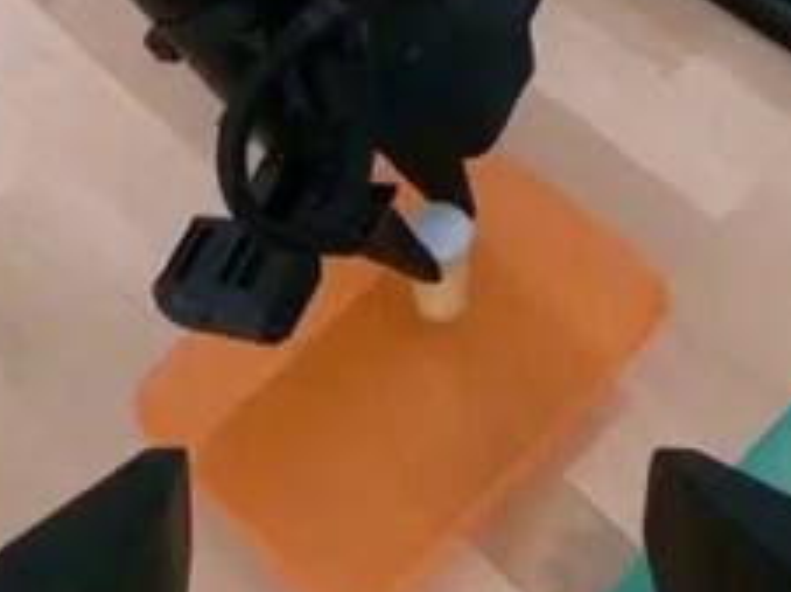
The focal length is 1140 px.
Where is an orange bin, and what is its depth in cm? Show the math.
Pixel: (365, 432)
Edges: (235, 517), (588, 218)
Span in the image = √((588 - 235)² + (517 - 218)²) = 463 px
Physical span ≈ 19.2 cm
Distance = focal length × physical span / span in the image = 1140 × 19.2 / 463 = 47.3 cm
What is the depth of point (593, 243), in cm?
45.8
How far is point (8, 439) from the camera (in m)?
0.507
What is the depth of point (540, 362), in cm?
49.9
